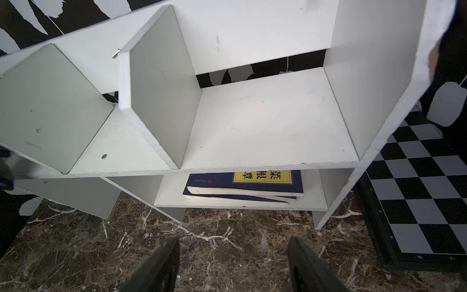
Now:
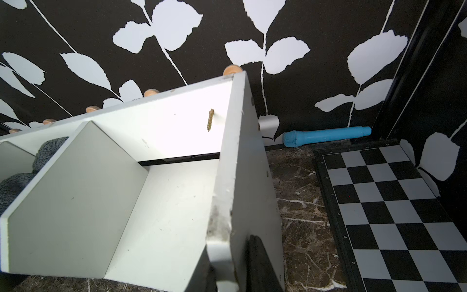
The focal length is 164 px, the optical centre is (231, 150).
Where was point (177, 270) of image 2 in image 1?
[243, 147]
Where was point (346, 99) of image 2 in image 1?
hidden
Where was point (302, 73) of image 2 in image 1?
hidden
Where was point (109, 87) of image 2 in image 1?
hidden
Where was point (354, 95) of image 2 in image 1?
hidden
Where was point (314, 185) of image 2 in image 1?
hidden
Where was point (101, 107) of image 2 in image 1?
hidden
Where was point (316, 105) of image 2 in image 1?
hidden
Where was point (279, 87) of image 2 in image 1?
hidden
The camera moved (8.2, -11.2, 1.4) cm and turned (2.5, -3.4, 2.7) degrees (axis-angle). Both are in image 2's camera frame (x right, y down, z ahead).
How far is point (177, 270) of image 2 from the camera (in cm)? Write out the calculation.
Same point in image 1: (243, 147)
Lens distortion: small, but non-square pixels can throw off triangulation
Estimated depth ≈ 17.1 cm
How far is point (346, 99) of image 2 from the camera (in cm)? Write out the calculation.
Same point in image 1: hidden, so can't triangulate
Estimated depth ≈ 41.1 cm
